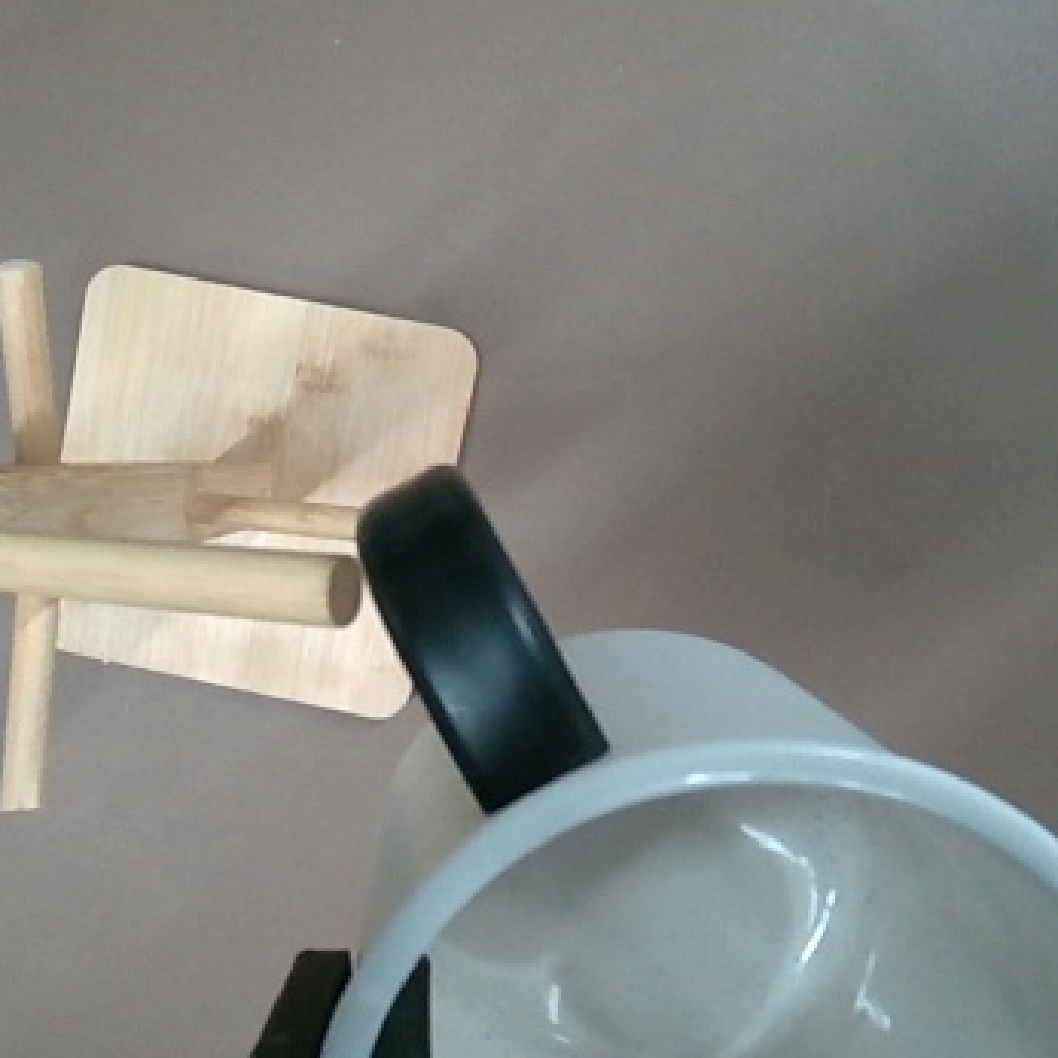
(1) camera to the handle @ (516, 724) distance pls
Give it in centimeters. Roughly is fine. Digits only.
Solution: 12
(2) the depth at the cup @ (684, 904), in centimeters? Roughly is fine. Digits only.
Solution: 20
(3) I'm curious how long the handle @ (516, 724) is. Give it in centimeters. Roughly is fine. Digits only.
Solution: 4
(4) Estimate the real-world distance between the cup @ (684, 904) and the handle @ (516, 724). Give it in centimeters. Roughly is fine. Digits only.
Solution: 10
